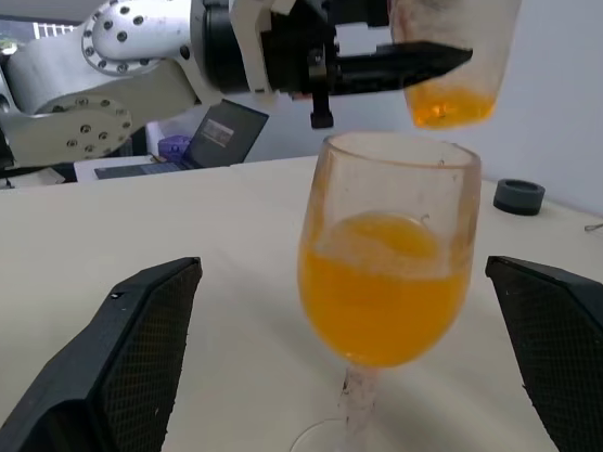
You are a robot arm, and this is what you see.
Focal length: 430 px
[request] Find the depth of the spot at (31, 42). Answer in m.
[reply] 0.235
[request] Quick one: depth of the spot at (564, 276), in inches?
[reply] 3.2
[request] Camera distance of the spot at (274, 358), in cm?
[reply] 30.3
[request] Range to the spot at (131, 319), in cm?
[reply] 6.8
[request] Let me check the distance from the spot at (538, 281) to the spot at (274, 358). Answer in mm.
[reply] 244
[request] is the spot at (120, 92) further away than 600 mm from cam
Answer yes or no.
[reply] No
